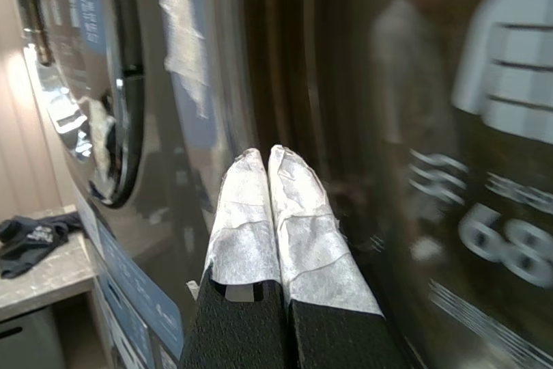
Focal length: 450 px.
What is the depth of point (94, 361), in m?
1.395
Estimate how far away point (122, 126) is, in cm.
43.7
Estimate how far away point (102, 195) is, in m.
0.620
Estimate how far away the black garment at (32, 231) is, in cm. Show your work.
Real size ≈ 13.0 cm
Edges: (26, 216), (44, 258)
Size in the image = √((44 - 26)² + (258 - 216)²) = 46 px
Distance = focal length · real size / size in the image = 450 · 13.0 / 46 = 127.2 cm
